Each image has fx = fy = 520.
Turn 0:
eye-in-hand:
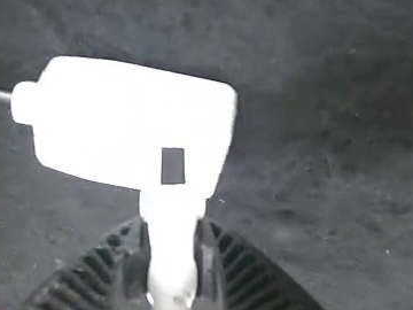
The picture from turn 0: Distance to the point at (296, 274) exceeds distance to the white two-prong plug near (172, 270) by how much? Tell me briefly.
7.1cm more distance.
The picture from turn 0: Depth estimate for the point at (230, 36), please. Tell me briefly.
The depth is 12.8cm.
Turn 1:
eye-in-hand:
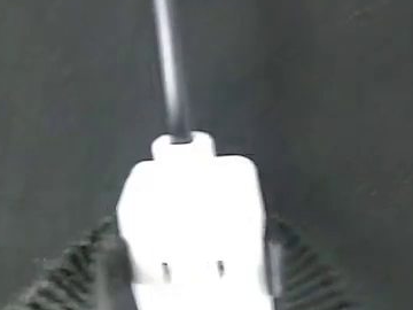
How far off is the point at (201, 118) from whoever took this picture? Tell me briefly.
I'd say 15.4cm.
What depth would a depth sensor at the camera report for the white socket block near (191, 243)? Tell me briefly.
Around 11.6cm.
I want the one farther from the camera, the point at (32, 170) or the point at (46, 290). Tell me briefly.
I think the point at (32, 170).
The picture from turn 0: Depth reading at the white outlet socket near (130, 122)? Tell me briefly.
13.1cm, roughly.
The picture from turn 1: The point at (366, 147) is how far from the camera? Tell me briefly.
About 16.1cm.
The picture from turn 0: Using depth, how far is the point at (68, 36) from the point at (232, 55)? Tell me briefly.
I get 4.2cm.
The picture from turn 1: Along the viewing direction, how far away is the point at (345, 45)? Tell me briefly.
About 15.3cm.
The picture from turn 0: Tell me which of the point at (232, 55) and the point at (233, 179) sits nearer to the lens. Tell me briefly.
the point at (232, 55)
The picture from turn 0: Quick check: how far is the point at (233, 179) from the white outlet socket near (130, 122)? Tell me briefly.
The distance is about 4.6cm.
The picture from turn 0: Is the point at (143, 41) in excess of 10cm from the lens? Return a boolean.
true
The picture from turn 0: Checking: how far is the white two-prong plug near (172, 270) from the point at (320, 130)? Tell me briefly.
roughly 5.7cm
